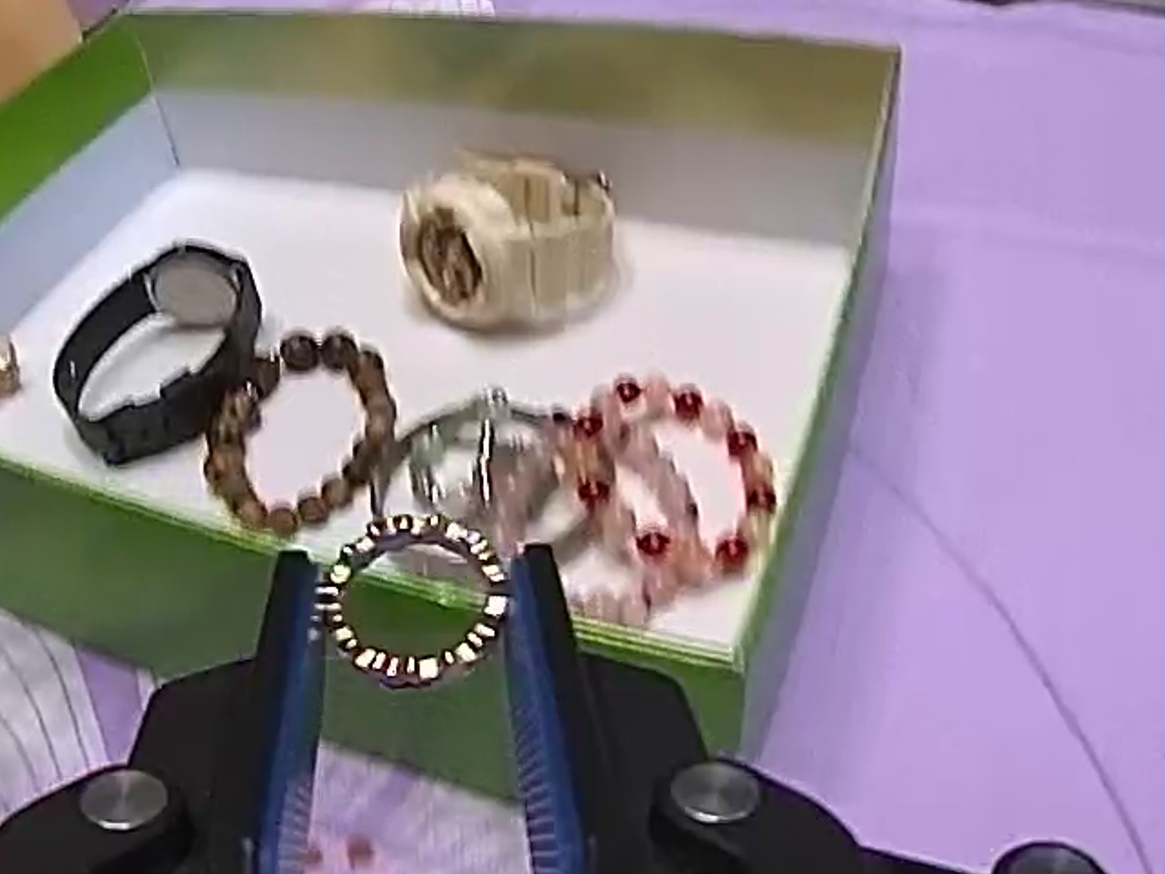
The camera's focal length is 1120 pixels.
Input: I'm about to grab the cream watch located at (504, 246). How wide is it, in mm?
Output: 63 mm
